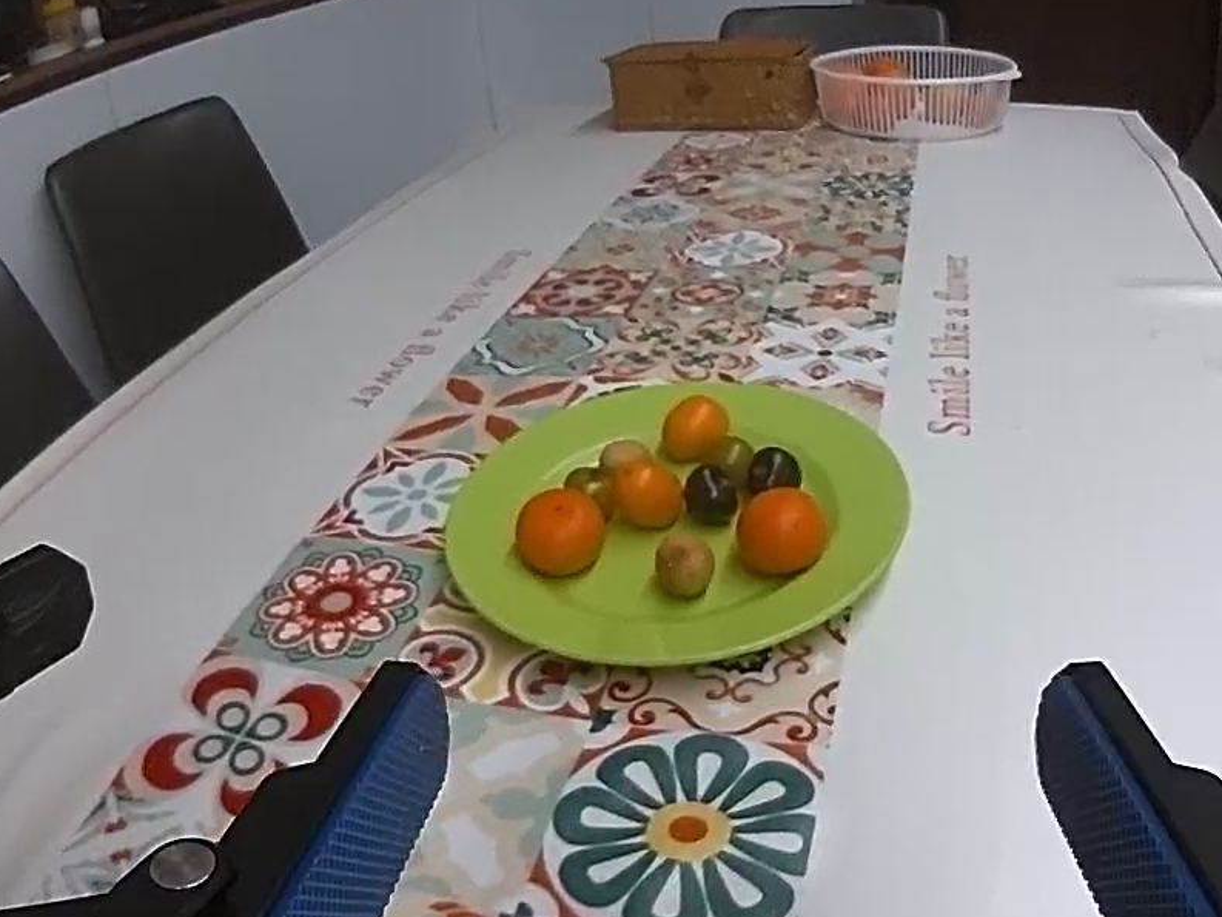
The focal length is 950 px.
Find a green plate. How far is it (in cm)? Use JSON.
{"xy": [614, 612], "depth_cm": 40.4}
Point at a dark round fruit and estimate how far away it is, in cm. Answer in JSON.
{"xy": [708, 487], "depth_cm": 44.8}
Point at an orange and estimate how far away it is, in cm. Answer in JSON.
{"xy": [561, 529], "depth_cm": 41.4}
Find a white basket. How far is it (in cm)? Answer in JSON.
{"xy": [922, 90], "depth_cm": 103.3}
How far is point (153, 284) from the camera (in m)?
1.084
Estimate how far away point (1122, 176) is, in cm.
93.2
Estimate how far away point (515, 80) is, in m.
2.173
